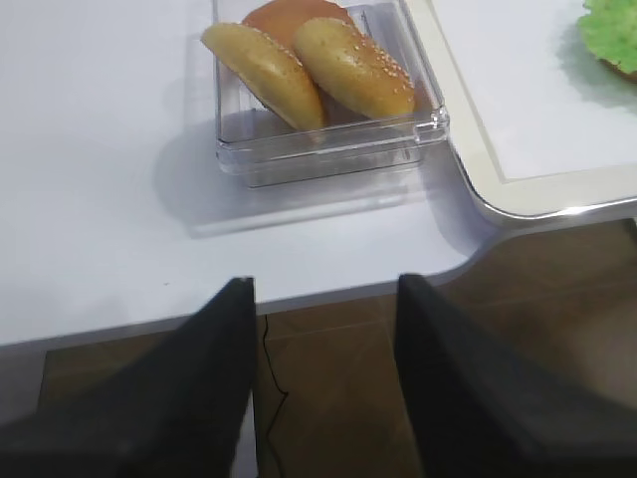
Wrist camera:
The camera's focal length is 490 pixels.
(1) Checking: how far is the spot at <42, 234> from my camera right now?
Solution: 12.6 inches or so.
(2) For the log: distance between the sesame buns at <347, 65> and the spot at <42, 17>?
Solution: approx 13.4 inches
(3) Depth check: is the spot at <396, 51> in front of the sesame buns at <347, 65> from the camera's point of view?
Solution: Nope
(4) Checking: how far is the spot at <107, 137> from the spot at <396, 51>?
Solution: 9.0 inches
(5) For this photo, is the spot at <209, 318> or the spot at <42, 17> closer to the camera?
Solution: The spot at <209, 318> is closest.
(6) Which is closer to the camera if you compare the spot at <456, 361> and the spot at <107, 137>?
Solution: That would be the spot at <456, 361>.
